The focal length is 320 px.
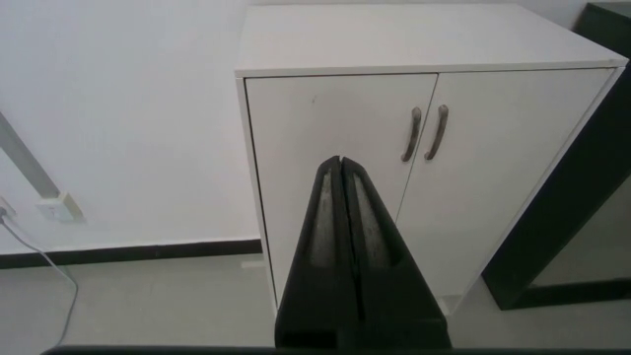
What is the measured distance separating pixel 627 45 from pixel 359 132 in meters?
0.474

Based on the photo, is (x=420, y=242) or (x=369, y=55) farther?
(x=420, y=242)

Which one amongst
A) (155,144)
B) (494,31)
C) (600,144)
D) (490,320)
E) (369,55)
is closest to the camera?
(369,55)

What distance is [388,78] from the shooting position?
35.4 cm

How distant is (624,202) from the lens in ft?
1.891

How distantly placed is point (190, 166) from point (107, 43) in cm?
27.9

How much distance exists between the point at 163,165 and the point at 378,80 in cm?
54.9

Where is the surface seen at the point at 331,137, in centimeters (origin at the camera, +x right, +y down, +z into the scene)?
(2.5, -5.6, 39.9)

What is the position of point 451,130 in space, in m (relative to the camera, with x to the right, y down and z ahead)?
(0.180, -0.068, 0.417)

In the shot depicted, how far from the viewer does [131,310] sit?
2.771ft

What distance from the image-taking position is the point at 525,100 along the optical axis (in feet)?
1.299

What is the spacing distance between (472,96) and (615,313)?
0.914 meters

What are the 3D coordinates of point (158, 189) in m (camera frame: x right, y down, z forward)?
(-0.363, 0.016, 0.768)

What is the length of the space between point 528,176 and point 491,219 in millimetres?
102

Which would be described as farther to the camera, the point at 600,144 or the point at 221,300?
the point at 221,300

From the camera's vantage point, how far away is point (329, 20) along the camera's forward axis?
0.448 meters

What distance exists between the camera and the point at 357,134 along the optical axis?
1.315 ft

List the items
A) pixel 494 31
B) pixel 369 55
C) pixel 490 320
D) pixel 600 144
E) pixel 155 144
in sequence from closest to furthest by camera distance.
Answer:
pixel 369 55, pixel 494 31, pixel 600 144, pixel 155 144, pixel 490 320

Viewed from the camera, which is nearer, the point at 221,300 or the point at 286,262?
the point at 286,262

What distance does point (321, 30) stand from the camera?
41.9cm

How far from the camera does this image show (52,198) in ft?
2.452

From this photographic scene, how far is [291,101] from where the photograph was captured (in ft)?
1.166

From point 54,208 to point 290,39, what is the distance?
71.7 cm
